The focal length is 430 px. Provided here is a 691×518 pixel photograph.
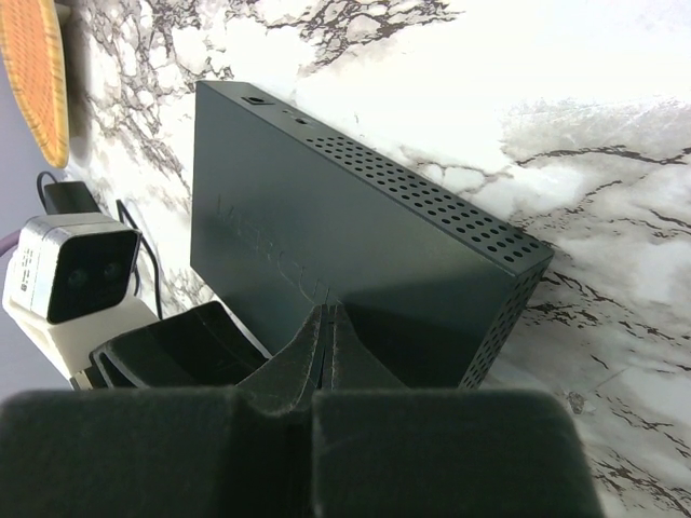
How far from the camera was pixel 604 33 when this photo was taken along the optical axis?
9.7 cm

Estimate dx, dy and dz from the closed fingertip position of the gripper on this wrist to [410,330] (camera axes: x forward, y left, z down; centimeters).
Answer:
(-2.1, -2.5, 0.1)

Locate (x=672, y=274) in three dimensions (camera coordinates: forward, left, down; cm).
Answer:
(9.9, -7.6, 0.3)

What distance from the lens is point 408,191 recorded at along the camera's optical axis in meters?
0.128

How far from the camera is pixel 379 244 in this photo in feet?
0.424

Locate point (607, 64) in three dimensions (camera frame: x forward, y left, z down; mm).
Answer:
(98, -60, -46)

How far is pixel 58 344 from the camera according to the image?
0.186 metres

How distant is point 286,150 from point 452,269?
0.246ft

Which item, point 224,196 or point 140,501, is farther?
point 224,196

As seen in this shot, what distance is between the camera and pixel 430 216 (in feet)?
0.384

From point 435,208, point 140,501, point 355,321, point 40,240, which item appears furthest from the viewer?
point 40,240

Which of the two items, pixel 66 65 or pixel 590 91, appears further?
pixel 66 65

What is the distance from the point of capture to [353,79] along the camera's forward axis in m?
0.152

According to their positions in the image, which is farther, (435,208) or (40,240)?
(40,240)

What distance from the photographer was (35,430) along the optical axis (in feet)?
0.105

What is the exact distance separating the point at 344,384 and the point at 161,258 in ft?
0.979

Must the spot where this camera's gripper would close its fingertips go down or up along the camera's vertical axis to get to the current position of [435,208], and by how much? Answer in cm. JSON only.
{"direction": "up", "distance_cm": 3.5}

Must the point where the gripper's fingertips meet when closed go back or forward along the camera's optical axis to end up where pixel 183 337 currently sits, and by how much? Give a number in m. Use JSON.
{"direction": "forward", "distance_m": 0.054}

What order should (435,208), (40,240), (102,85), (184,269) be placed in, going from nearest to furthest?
(435,208) → (40,240) → (184,269) → (102,85)

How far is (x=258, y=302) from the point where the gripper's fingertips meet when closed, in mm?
54

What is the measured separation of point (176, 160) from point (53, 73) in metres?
0.168

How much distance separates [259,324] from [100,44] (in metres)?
0.275

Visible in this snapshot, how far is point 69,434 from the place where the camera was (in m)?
0.032

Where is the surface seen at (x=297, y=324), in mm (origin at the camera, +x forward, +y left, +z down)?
(172, 21, 26)

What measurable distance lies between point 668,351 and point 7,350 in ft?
2.434

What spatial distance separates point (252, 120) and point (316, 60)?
34mm

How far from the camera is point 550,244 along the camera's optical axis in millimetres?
117
